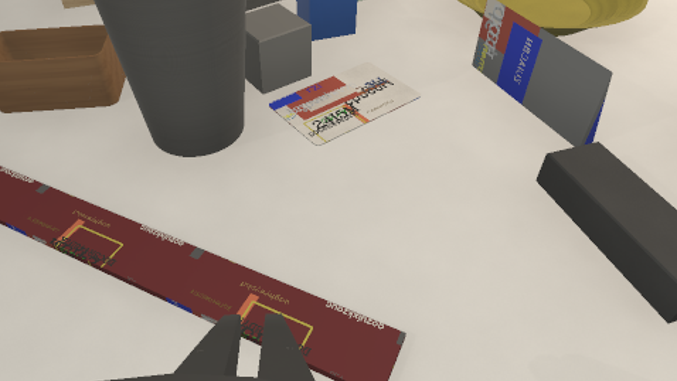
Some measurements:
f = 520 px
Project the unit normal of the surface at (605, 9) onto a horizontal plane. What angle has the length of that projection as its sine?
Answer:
approximately 30°
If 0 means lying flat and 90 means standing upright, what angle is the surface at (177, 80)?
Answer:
approximately 84°
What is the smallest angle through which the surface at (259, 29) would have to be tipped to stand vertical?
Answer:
approximately 90°
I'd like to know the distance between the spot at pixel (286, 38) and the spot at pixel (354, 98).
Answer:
approximately 5.8 cm
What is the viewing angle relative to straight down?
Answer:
approximately 46°
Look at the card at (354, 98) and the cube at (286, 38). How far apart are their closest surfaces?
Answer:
approximately 0.9 cm
